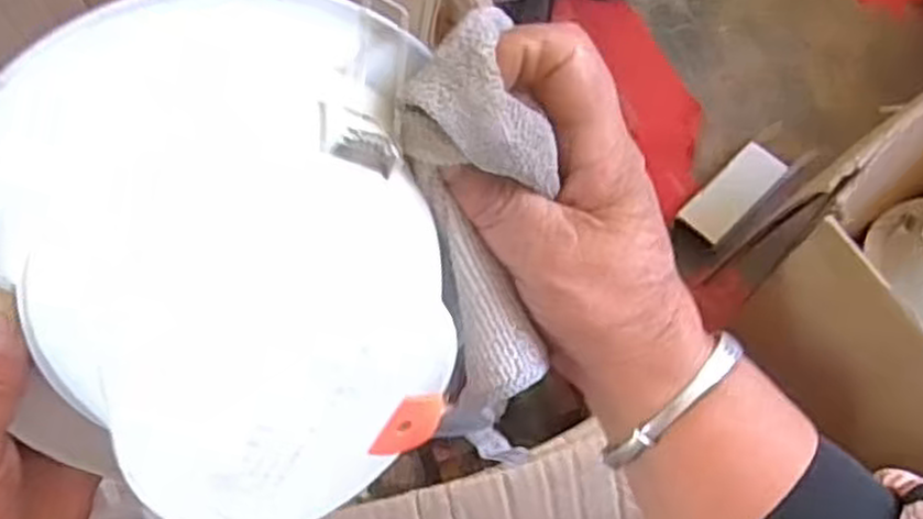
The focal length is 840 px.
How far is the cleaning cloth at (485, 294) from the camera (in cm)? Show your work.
Edge pixels: (459, 21), (527, 389)
True span ≈ 11.8 cm
Apparent span = √((527 - 459)² + (389 - 21)²) = 374 px
Distance = focal length · true span / apparent span = 840 · 11.8 / 374 = 26.5 cm
